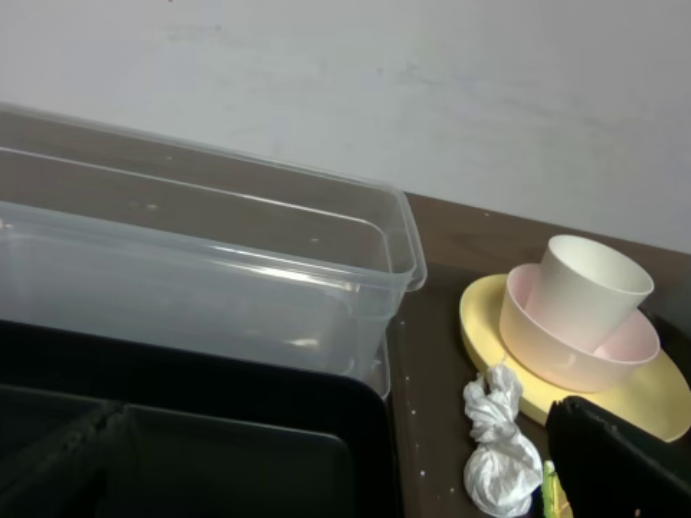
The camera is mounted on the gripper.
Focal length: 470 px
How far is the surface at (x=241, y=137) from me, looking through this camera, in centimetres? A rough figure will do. 59 cm
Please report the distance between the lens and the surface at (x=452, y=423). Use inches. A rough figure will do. 12 in
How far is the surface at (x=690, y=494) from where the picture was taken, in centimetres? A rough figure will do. 6 cm
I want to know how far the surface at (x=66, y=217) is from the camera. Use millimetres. 227 mm
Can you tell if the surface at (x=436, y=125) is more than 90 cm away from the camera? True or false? False
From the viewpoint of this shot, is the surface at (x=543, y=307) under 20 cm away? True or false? False
